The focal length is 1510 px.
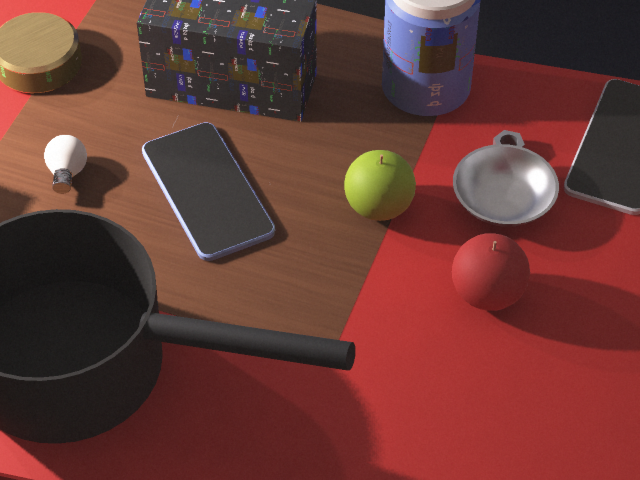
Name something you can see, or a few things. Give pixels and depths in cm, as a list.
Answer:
- box [231,54]: 139.5 cm
- bulb [65,161]: 137.3 cm

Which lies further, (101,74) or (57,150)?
(101,74)

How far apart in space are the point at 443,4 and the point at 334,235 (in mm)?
227

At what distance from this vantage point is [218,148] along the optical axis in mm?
1413

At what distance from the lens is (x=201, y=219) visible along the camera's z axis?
1359mm

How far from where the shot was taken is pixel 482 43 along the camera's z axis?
2.582 metres

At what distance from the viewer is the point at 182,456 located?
1215 mm

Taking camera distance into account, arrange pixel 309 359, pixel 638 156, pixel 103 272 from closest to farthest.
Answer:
pixel 309 359 < pixel 103 272 < pixel 638 156

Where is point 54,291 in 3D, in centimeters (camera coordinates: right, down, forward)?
(-23.0, 4.5, 131.4)

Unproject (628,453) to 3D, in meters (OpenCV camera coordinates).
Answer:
(0.248, 0.172, 1.217)

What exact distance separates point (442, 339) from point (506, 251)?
0.305 ft

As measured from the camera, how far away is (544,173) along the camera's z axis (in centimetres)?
138.0

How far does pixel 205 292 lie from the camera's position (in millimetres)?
1318

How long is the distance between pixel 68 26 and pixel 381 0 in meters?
1.242

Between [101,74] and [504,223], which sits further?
[101,74]

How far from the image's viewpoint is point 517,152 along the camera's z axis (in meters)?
1.392

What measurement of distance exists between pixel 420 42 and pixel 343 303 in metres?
0.251

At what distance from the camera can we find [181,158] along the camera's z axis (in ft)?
4.611
